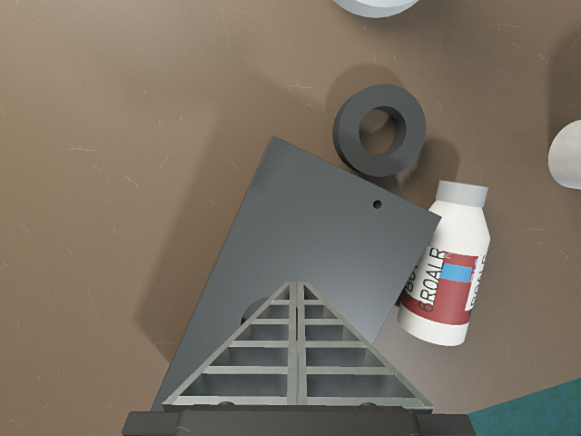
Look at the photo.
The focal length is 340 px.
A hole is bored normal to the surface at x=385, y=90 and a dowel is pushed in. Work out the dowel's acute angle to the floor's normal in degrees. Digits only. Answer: 0
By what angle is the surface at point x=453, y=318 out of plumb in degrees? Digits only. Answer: 90
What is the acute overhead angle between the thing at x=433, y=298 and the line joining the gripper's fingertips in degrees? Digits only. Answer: 82
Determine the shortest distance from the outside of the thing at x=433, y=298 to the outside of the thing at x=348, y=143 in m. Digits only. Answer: 0.023
